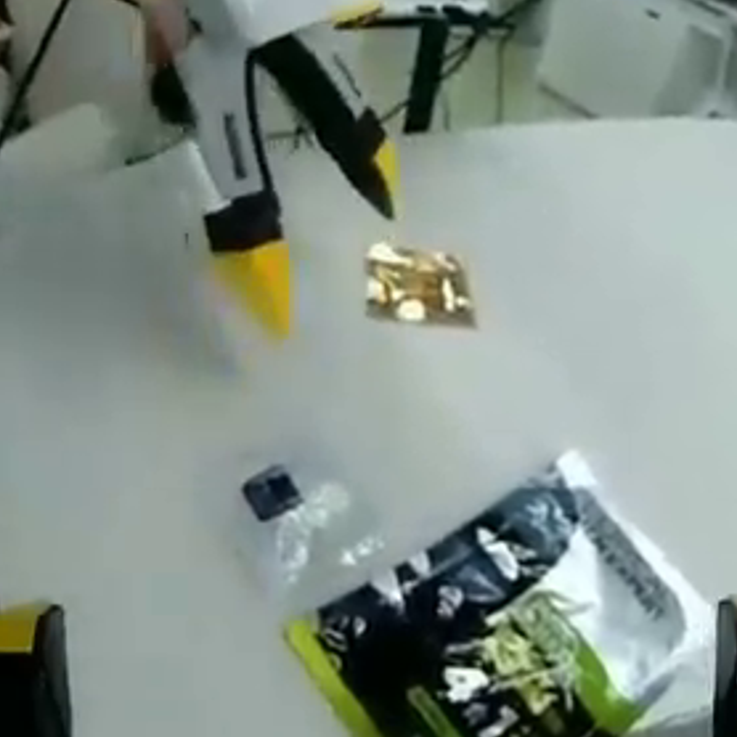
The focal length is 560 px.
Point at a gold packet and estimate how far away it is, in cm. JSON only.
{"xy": [414, 287], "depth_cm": 33.6}
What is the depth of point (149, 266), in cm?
31.9
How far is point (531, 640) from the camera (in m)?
0.201
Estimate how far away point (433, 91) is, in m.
0.614
